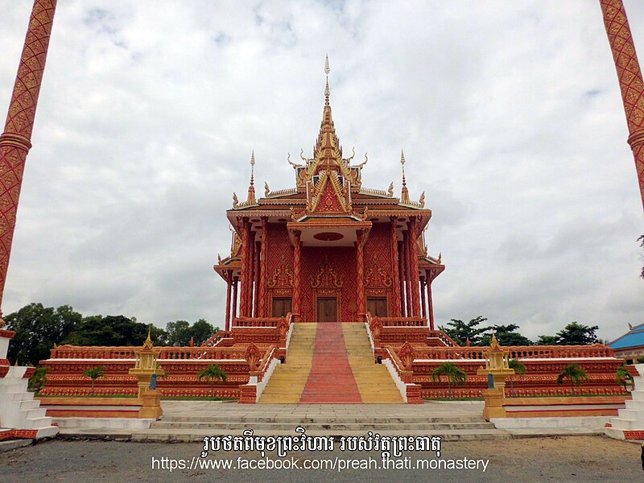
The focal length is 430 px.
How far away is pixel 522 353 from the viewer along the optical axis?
1390 cm

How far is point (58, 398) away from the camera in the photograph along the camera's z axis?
1039cm

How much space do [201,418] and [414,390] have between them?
5.83 metres

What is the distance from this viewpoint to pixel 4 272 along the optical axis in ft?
24.6

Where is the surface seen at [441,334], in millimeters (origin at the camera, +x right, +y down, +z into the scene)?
(5938, 4619, 21391)

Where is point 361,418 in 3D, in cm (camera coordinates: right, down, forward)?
(73, 323, 788)

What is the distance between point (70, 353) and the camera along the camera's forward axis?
1388 centimetres

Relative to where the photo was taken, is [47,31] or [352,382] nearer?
[47,31]

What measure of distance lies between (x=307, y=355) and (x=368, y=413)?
7.01 m

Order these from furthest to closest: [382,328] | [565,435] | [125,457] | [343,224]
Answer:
[343,224] > [382,328] > [565,435] > [125,457]

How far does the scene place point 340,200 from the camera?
21.9m

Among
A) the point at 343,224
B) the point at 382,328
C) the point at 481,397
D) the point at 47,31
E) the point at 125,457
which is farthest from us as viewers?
the point at 343,224

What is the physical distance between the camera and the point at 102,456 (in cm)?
596

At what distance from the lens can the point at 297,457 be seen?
588 cm

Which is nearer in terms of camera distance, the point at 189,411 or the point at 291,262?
the point at 189,411

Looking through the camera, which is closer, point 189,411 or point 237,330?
point 189,411

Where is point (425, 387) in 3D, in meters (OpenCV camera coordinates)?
(3.10, 4.38, 12.91)

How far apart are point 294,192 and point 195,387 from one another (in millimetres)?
15172

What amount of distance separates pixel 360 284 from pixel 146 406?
13.7 m

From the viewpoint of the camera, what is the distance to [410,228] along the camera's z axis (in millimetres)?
24438

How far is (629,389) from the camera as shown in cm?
1641

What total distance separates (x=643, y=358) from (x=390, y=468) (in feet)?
44.3

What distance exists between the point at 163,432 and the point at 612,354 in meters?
13.8
